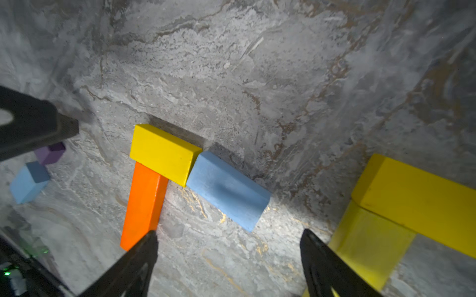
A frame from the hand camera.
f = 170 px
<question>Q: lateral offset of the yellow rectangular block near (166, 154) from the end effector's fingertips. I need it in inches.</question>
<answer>About 2.1 inches left.</answer>
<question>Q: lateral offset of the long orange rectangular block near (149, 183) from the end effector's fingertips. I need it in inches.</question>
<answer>About 2.8 inches left.</answer>
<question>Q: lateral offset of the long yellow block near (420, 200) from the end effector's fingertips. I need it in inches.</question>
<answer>About 3.9 inches right.</answer>
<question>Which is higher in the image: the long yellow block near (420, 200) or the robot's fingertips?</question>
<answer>The long yellow block near (420, 200) is higher in the image.</answer>
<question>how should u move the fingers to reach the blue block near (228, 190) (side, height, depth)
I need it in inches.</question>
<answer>0.1 inches left, 0.3 inches up and 1.3 inches forward to reach the blue block near (228, 190).</answer>
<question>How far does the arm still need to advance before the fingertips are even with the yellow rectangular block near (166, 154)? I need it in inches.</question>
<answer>Approx. 2.2 inches.</answer>
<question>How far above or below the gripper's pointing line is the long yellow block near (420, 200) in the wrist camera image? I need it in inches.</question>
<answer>1.0 inches up relative to the gripper axis.</answer>
